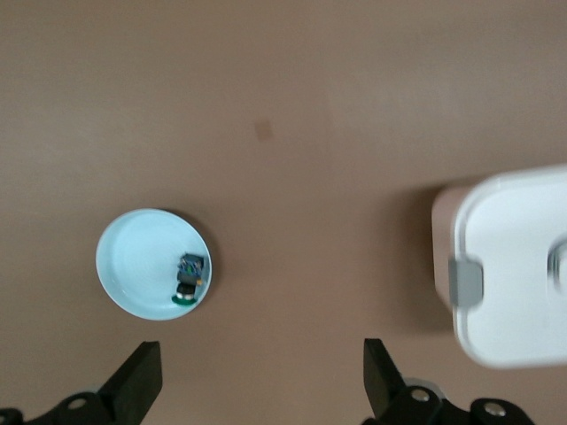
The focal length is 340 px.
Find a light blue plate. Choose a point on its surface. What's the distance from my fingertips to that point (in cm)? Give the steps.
Where the fingertips would meet: pixel (264, 346), depth ≈ 16.4 cm
Light blue plate: pixel (133, 260), depth ≈ 56.3 cm
Forward = object depth - fingertip depth = 56.3 - 16.4 = 39.9 cm
Right of the fingertips ≈ -24.2 cm
Down from the fingertips ≈ 1.1 cm
Straight-line distance = √(forward² + right² + down²) = √(39.9² + (-24.2)² + 1.1²) = 46.7 cm
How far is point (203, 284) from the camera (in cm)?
55.6
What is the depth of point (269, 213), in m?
0.547
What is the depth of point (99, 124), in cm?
52.5
